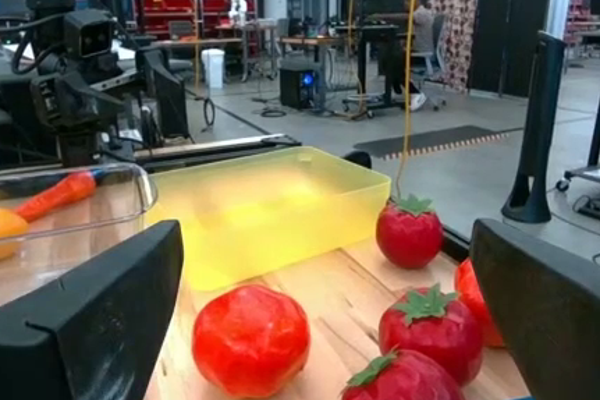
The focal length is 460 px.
Which appears later when sweeping across the photo from left to right, the red tomato at (x=249, y=326) or the red pepper at (x=43, y=204)?
The red tomato
If the photo were cut vertically halfway between the red tomato at (x=249, y=326) and the red pepper at (x=43, y=204), would the red pepper at (x=43, y=204) be on the left or right piece?
Left
Scanning upward from the bottom edge of the image, which of the red pepper at (x=43, y=204) or the red tomato at (x=249, y=326) do you hit first?
The red tomato
Looking from the bottom of the picture upward, is the red tomato at (x=249, y=326) seen earlier than the red pepper at (x=43, y=204)?
Yes
